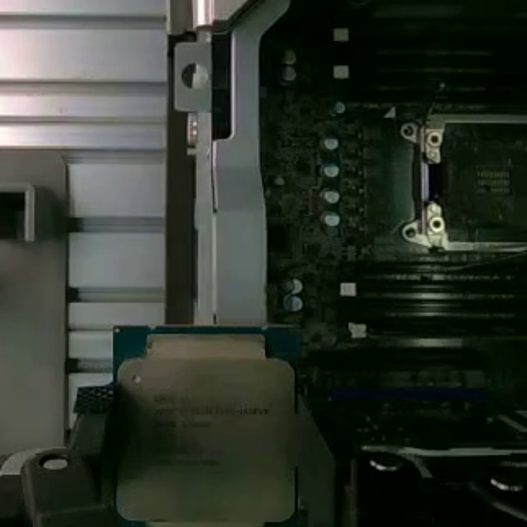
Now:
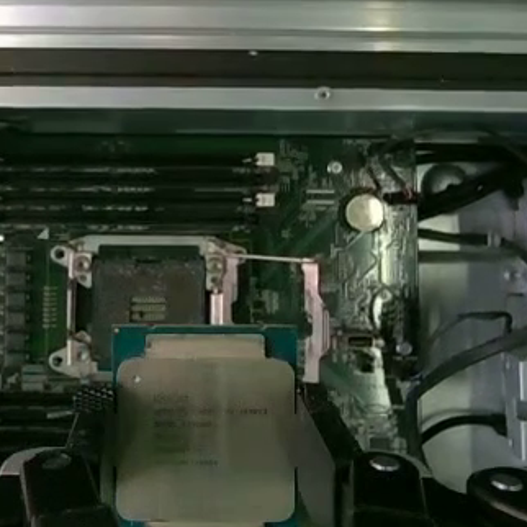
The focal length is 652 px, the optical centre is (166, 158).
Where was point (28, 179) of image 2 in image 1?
[376, 59]
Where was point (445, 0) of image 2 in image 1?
out of view
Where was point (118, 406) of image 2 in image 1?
on the gripper
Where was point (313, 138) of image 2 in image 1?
out of view
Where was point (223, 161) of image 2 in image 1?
out of view
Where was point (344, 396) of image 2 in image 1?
out of view
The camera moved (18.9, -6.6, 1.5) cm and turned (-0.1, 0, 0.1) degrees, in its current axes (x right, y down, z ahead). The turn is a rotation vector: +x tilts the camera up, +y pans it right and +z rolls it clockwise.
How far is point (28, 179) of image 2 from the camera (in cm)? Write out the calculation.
Match in image 1: (376, 59)
Lens distortion: small
Corrected for the turn = (376, 59) rotated by (0.1, 0, -0.1) degrees = (376, 57)
Parallax in x = 376 - 28 = 348 px
Pixels from centre = 376 - 166 = 210 px
Depth = (focal length · move right - pixels from centre · move ahead) / parallax = (652 · 18.9 - 210 · 1.5) / 348 = (12322.8 - 315) / 348 = 12007.8 / 348 = 34.5 cm
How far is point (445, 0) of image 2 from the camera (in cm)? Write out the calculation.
Match in image 1: out of view, so can't triangulate
Depth ≈ 37.7 cm
